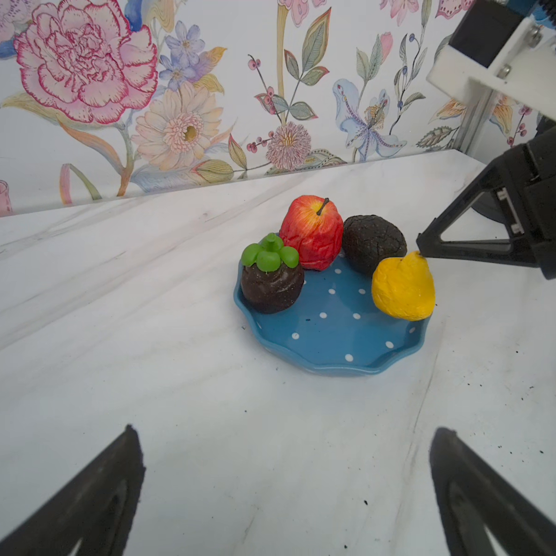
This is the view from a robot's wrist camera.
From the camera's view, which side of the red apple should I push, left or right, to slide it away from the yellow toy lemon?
Right.
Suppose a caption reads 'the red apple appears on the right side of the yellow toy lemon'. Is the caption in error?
Yes.
